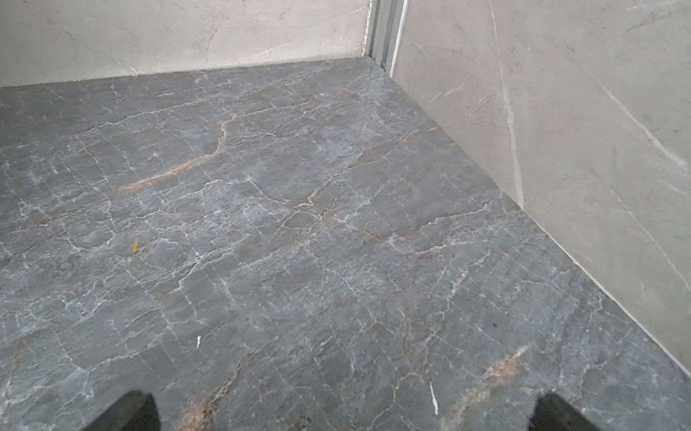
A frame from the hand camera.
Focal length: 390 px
Prompt: Point (249, 126) vs point (234, 376): is the first one farther from the camera? Return JSON.
Response: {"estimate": true}

Prompt: Point (174, 242) vs point (180, 167): is the first one farther from the camera? Return JSON.
Response: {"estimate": false}

Prompt: Point (134, 214) vs point (142, 129): is the first one farther from the camera? Return JSON.
Response: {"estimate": false}

